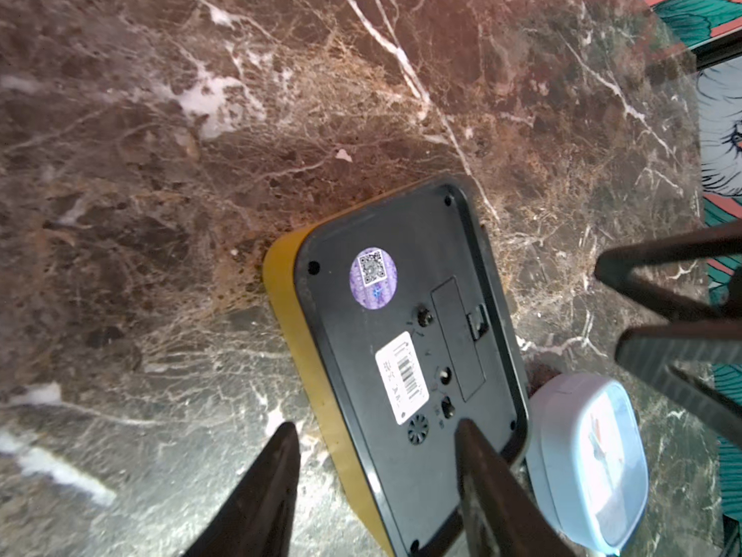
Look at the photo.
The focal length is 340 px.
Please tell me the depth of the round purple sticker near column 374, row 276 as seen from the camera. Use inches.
Approximately 5.4in
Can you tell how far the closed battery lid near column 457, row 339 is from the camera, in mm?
Approximately 163mm
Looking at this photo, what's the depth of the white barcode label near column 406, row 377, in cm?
Approximately 14.5cm
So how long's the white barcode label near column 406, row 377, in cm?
Approximately 3.2cm
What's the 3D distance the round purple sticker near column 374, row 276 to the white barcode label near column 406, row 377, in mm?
Approximately 44mm
